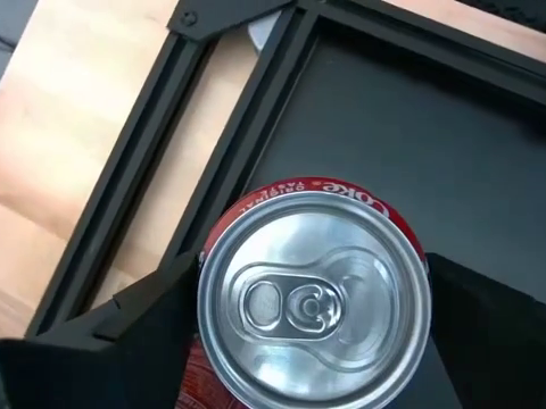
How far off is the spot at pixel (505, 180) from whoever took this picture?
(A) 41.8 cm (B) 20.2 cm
(B)
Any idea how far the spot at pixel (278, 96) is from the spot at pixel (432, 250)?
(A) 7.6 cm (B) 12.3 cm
(B)
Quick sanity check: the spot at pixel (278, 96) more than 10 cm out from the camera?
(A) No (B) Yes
(B)
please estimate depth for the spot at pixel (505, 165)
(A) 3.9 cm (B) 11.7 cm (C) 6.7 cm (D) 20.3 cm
(D)
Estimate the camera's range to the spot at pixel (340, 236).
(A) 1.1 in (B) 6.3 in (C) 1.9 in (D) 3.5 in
(D)
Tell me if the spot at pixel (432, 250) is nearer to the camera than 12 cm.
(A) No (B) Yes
(A)
